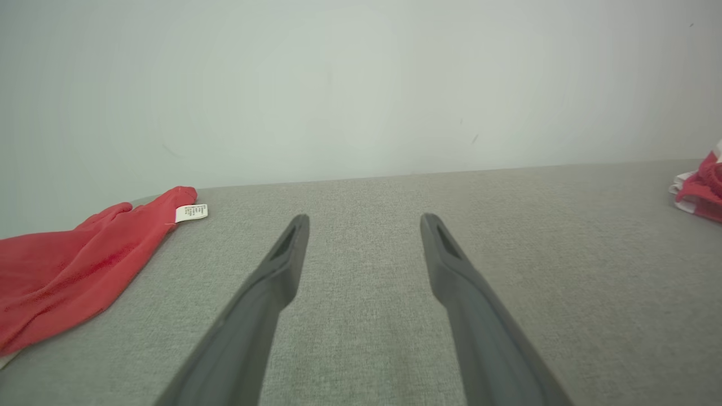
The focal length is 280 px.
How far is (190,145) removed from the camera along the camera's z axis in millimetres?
500

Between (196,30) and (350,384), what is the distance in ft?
1.739

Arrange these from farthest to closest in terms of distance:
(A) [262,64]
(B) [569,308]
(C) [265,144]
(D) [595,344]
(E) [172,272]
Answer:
(C) [265,144], (A) [262,64], (E) [172,272], (B) [569,308], (D) [595,344]

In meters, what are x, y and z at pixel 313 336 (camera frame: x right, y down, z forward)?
(-0.030, 0.079, 0.174)

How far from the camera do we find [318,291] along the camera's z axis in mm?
203

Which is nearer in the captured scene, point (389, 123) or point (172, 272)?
point (172, 272)

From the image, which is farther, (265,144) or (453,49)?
(265,144)

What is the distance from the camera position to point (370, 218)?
28.1cm

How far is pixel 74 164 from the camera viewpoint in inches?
19.89

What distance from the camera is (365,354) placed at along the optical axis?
0.163m

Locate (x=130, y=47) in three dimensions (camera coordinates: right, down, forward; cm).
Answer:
(-37.2, -26.9, 41.9)

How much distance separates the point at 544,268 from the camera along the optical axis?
21.0cm

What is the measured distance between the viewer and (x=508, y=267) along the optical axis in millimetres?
212

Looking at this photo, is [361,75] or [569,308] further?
[361,75]

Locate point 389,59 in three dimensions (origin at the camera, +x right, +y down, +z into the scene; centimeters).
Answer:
(4.7, -25.6, 44.9)

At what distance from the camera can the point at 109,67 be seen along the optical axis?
0.431m

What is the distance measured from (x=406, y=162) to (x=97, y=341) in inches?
19.31

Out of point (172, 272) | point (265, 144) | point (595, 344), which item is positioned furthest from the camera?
point (265, 144)

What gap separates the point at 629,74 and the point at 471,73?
0.998 feet

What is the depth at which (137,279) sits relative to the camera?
230mm

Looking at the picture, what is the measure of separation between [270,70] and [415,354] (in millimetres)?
468

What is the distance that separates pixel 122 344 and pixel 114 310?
0.041 meters

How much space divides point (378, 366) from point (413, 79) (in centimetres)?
45.2
